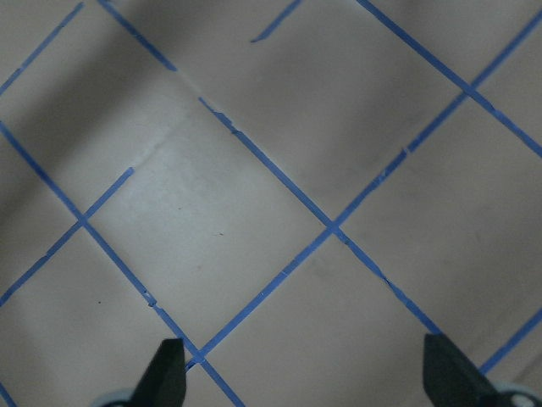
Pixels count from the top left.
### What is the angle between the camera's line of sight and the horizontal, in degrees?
About 80°

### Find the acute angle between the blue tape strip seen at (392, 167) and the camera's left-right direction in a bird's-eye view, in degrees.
About 45°

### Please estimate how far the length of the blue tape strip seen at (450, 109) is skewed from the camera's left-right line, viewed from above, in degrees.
About 45°

